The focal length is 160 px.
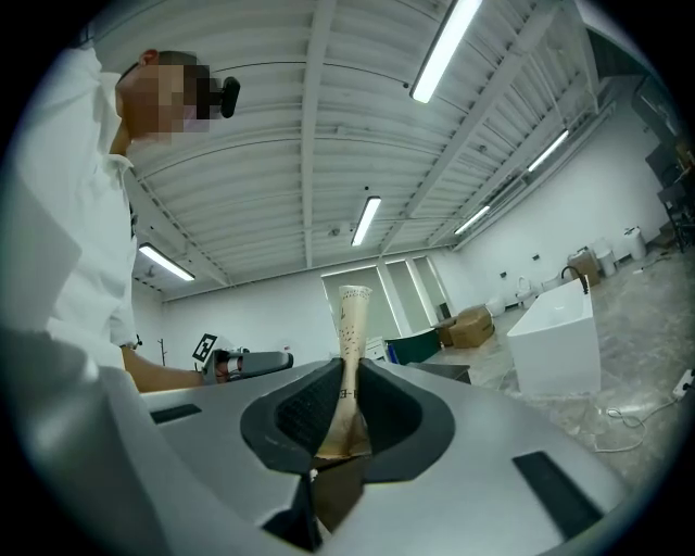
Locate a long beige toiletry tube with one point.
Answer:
(348, 359)

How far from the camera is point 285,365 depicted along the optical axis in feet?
0.734

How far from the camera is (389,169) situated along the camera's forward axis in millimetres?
2038

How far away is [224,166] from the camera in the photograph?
1253mm

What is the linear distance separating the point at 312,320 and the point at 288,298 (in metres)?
0.736

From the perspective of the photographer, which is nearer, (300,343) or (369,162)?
(369,162)

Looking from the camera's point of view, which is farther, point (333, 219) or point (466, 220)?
point (466, 220)

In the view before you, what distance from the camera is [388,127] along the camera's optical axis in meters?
1.430

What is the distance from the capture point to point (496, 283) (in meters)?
4.025

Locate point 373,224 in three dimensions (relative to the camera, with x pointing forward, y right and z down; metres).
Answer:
(3.205, 0.447, -1.087)

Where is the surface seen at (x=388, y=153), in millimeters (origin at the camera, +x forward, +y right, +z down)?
(1772, 475, -1586)

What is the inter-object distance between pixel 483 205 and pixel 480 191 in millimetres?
430

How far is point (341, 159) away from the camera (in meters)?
1.707

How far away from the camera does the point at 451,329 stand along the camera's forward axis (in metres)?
3.036

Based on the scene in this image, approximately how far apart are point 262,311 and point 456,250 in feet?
20.300

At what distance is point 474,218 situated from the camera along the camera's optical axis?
132.47 inches

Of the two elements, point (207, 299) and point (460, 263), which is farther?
point (460, 263)

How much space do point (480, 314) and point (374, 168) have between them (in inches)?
128.09
